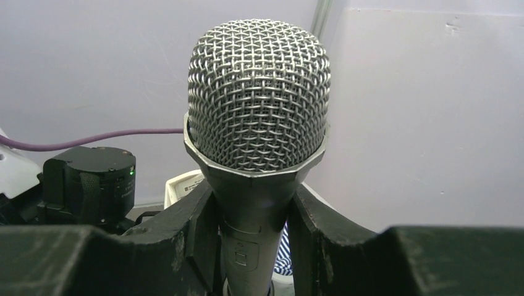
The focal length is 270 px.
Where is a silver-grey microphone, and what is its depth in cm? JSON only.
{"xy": [255, 123], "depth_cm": 7.8}
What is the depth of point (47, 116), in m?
0.553
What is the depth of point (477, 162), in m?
0.511
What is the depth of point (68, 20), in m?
0.505
